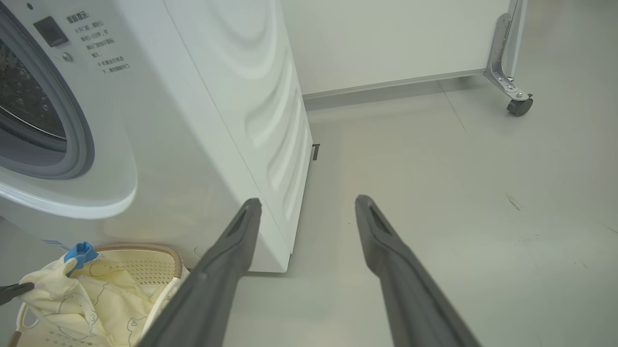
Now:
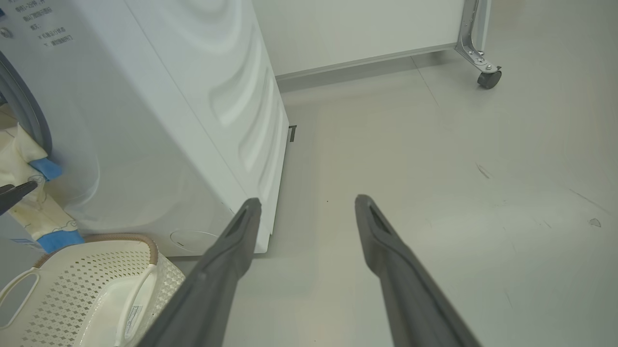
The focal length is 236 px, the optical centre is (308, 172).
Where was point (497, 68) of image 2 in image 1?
[528, 96]
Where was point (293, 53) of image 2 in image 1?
[320, 74]
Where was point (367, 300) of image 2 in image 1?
[388, 332]
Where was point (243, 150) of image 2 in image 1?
[271, 169]
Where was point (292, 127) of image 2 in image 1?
[316, 145]
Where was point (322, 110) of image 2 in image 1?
[345, 130]
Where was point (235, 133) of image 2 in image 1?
[265, 153]
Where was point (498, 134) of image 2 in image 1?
[530, 164]
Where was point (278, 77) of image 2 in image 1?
[305, 96]
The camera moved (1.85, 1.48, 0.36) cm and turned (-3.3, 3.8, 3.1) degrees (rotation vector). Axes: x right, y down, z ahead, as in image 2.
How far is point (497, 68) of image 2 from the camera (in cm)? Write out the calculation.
Same point in image 1: (528, 96)
Lens distortion: too large to triangulate
Depth by eye ≈ 64.0 cm
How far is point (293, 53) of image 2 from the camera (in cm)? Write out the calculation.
Same point in image 1: (320, 74)
Lens distortion: small
With the camera's turn undone = (320, 74) rotated by (3.3, -3.8, -3.1) degrees = (299, 58)
Shift in x = 299 − 293 = 6 px, too small to triangulate
Depth by eye ≈ 72.5 cm
